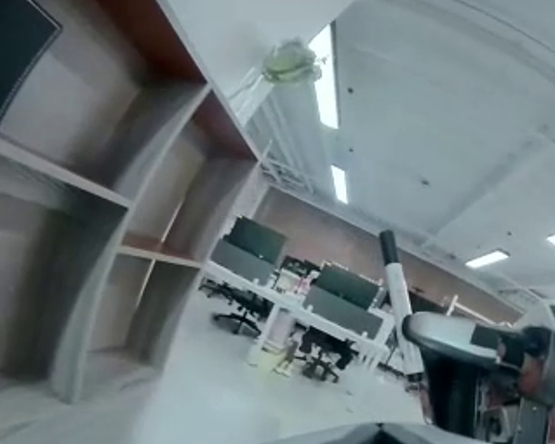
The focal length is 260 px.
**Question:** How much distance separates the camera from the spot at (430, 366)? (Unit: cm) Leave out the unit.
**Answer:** 16.9

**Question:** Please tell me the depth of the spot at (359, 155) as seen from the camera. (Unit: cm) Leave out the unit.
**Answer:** 358.5

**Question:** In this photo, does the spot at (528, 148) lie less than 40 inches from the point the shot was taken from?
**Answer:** No.

